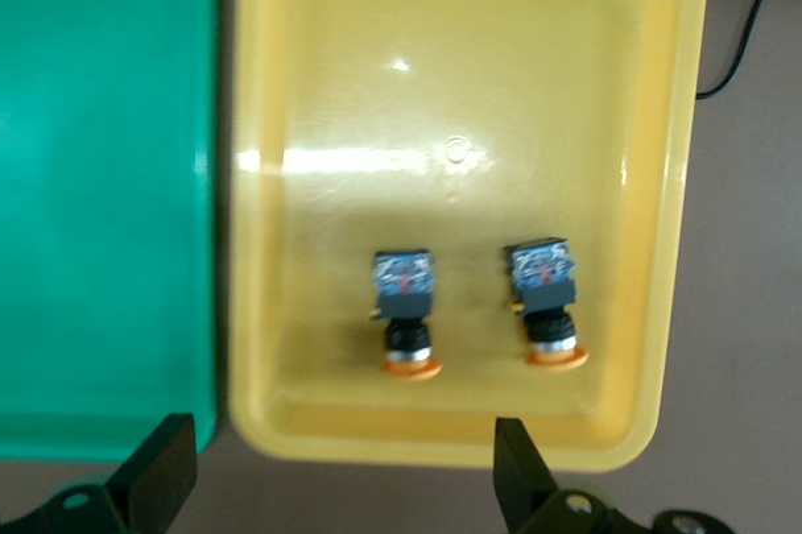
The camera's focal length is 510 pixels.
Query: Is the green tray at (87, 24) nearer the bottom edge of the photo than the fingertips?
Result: No.
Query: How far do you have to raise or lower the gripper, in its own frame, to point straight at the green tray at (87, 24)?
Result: 7.0 inches up.
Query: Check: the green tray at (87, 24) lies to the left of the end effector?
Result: Yes.
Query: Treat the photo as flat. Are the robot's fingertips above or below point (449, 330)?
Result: Below.
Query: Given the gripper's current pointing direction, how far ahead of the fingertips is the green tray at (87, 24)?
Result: 6.9 inches.
